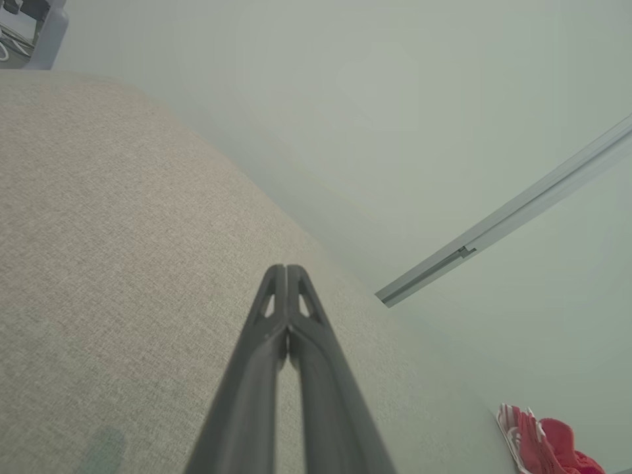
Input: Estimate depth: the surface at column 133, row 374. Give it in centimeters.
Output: About 16.2cm from the camera.
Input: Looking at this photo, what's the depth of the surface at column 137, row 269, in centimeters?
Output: The surface at column 137, row 269 sits about 20.6cm away.
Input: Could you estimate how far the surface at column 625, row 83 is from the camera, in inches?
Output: Looks like 22.9in.
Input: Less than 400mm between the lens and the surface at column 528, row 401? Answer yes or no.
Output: No.
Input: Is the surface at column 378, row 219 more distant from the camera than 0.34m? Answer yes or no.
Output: Yes.
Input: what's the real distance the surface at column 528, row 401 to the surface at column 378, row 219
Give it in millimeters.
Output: Around 706mm.
